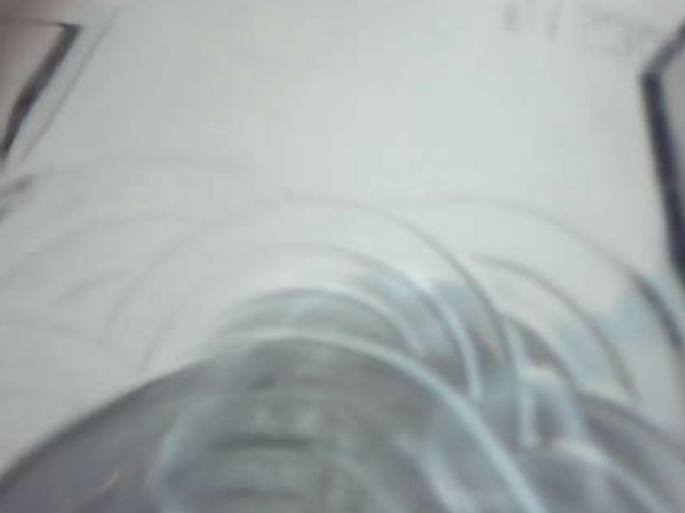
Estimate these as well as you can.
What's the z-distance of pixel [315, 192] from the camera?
240 millimetres
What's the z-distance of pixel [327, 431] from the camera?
200 millimetres
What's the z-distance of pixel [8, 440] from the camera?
246 millimetres
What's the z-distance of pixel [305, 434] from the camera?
202 millimetres
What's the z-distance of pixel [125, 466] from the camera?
220 millimetres
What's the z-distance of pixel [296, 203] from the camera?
241 millimetres
